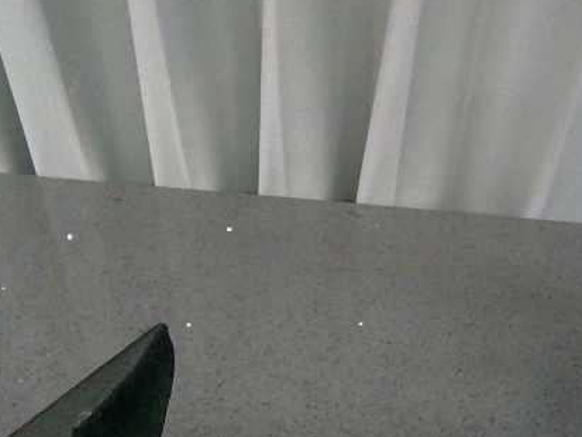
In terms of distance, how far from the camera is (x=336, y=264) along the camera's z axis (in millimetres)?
566

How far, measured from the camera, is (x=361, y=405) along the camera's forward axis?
1.362 feet

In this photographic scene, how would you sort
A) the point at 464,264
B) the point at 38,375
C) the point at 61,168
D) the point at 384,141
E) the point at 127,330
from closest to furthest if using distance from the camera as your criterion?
the point at 38,375, the point at 127,330, the point at 464,264, the point at 384,141, the point at 61,168

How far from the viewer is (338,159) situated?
0.65m

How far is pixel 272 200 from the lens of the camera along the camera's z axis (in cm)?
67.4

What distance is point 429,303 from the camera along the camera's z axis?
1.667 feet

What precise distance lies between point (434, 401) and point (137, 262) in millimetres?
321

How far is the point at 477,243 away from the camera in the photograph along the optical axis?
0.59m

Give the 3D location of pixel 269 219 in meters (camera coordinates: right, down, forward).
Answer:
(-0.022, 0.001, 0.641)

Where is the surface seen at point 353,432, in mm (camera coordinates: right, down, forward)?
(44, 152, 395)

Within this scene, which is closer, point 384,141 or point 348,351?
point 348,351

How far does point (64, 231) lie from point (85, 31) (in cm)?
21.5

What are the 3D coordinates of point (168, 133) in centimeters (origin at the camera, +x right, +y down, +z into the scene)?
(-13.5, -9.5, 65.0)

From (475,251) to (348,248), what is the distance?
0.13 meters

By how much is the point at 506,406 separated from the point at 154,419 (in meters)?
0.38

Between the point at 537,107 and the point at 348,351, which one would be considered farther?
the point at 537,107

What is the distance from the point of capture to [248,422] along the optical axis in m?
0.41

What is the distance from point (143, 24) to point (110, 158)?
0.649 feet

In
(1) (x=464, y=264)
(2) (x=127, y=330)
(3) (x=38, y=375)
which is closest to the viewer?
(3) (x=38, y=375)

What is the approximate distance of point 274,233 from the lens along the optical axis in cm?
61.8

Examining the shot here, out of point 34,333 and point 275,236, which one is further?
point 275,236

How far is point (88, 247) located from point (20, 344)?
142 mm

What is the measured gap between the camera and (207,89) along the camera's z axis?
0.63 metres
